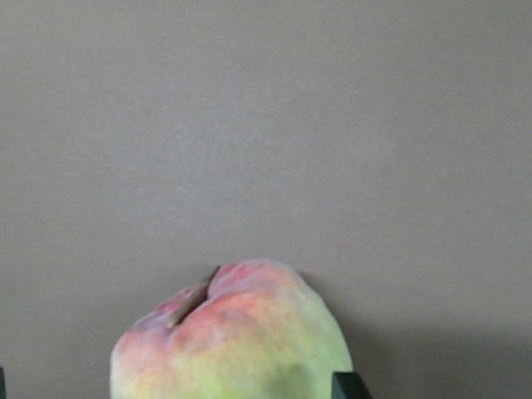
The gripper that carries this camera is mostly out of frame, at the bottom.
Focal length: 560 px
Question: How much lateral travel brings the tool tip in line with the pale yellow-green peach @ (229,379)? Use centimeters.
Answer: 1.6 right

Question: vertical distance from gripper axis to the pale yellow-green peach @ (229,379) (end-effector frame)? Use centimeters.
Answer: 0.5 up

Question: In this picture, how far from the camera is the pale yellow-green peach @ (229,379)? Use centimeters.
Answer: 15.6

